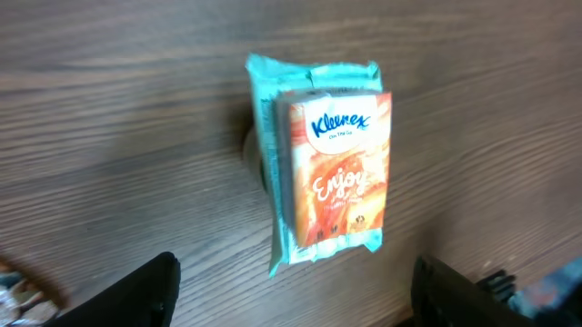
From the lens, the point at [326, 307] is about 33 centimeters away.
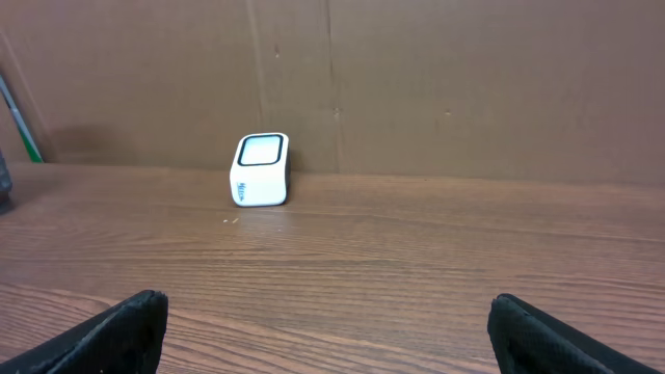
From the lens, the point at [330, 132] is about 63 centimeters away.
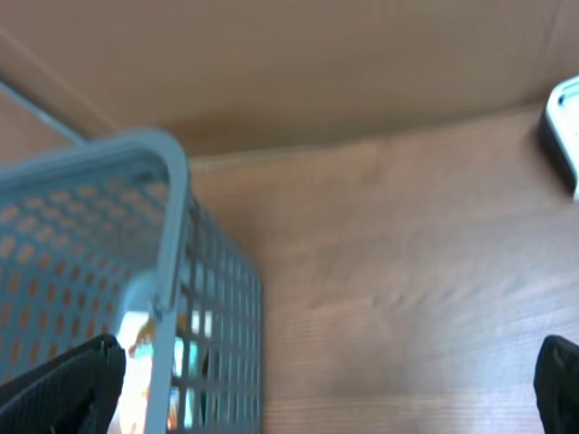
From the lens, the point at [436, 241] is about 52 centimeters away.
